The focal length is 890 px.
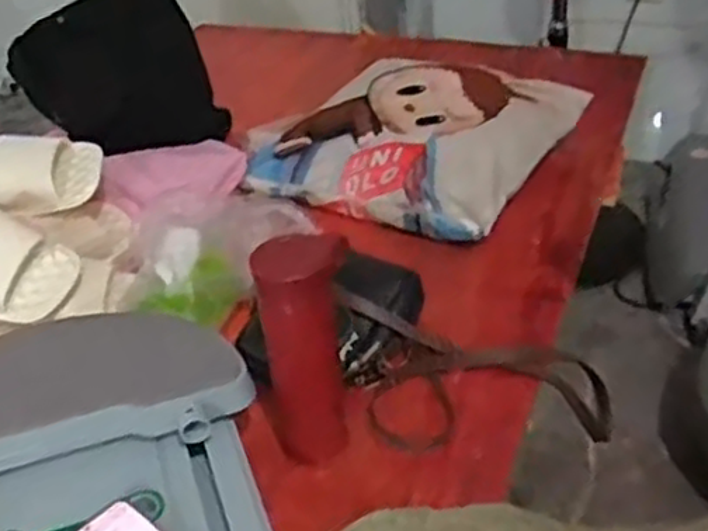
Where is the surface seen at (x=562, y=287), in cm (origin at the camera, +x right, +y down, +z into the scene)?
(26.6, 2.8, 113.4)

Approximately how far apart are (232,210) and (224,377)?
331 millimetres

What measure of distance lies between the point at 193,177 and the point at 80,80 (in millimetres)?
279

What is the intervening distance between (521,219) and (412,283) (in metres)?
0.297

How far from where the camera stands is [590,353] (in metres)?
2.393

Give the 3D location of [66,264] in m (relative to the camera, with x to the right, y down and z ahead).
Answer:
(-0.346, -0.001, 1.070)

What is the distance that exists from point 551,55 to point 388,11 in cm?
84.4

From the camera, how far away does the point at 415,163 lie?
124.5cm

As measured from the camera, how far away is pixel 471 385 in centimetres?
95.8

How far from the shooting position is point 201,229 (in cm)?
107.6

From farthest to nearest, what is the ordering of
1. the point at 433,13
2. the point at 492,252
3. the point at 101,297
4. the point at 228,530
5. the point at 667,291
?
the point at 433,13 → the point at 667,291 → the point at 492,252 → the point at 101,297 → the point at 228,530

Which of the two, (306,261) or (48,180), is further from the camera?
(48,180)

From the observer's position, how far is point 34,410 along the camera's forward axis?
32.41 inches

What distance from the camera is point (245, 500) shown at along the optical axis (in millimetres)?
761

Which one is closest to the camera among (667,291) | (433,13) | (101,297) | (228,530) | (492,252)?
(228,530)

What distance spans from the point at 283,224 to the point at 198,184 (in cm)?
16.5

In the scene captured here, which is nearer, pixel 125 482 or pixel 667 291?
pixel 125 482

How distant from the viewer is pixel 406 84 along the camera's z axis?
1402 mm

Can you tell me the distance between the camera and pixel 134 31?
1447 mm

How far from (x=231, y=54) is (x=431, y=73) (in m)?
0.703

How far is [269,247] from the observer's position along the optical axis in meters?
0.764

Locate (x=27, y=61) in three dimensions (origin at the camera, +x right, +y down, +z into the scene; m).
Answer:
(-0.518, -0.325, 1.400)

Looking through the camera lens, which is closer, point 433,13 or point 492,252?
point 492,252
